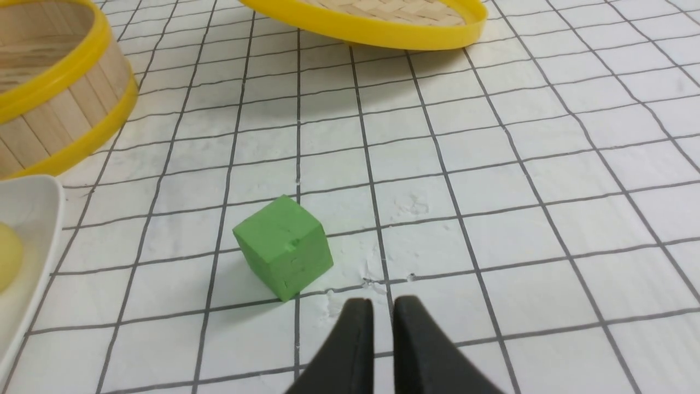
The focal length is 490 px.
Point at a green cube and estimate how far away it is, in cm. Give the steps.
Position in the image: (283, 247)
Endpoints: (257, 211), (314, 281)
Size in the image = sqrt((314 - 257)**2 + (281 - 211)**2) = 90 px
Real size ~ 4.8 cm
Depth = focal length * real size / size in the image = 490 * 4.8 / 90 = 26.1 cm
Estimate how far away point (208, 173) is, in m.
0.355
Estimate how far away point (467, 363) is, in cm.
8.6
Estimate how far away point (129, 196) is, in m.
0.346
